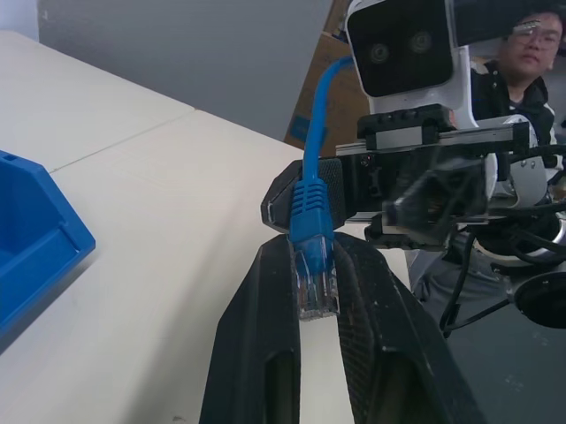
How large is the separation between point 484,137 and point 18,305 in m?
0.24

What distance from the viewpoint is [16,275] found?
0.19 m

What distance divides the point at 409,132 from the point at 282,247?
0.10 meters

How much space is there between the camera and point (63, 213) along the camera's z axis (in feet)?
0.76

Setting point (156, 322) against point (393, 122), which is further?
point (156, 322)

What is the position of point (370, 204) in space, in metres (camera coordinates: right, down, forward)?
(0.043, -0.004, 0.169)

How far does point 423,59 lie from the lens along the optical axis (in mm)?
146

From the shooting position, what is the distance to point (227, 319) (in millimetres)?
68

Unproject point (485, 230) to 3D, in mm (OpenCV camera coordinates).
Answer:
(177, 16, 303)

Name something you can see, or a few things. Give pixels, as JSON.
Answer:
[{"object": "clear plug", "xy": [316, 286]}]

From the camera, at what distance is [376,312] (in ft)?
0.21

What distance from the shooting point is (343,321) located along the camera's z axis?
0.08 metres

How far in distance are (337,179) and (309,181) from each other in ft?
0.17

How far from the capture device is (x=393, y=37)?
0.470 ft

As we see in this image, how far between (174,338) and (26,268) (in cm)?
11.2

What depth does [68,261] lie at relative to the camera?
23.1 cm

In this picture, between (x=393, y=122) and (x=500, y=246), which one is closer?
(x=393, y=122)

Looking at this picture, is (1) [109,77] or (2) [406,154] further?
(1) [109,77]
